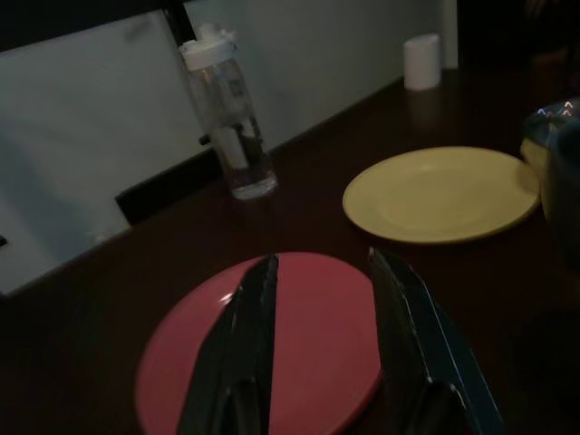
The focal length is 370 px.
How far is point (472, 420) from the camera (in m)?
0.061
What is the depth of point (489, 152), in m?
0.443
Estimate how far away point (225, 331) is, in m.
0.075
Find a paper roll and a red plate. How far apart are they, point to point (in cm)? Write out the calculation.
Paper roll: at (421, 49), depth ≈ 74.9 cm
Red plate: at (327, 366), depth ≈ 26.1 cm
Gap in the image plane ≈ 50.4 cm
Depth gap = 74.9 − 26.1 = 48.8 cm
Total distance = √(gap in the image plane² + depth gap²) = √(50.4² + 48.8²) = 70.2 cm
